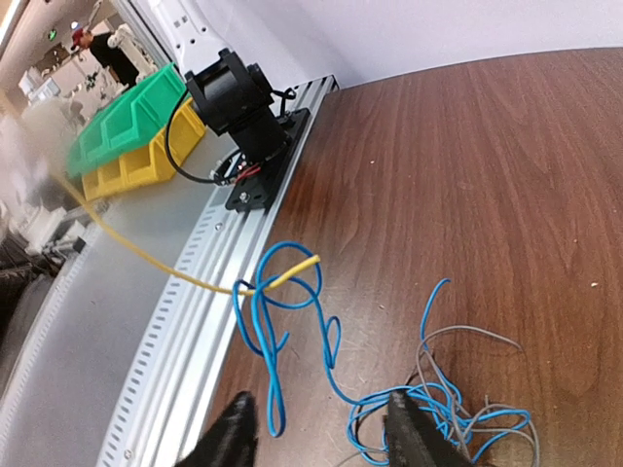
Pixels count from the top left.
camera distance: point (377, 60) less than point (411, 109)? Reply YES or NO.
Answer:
NO
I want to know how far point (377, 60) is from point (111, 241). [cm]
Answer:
56.7
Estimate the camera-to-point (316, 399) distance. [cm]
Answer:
21.1
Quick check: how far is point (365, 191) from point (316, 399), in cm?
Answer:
19.8
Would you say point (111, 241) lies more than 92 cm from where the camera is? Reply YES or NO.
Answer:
NO
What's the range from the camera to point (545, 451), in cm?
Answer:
12.5
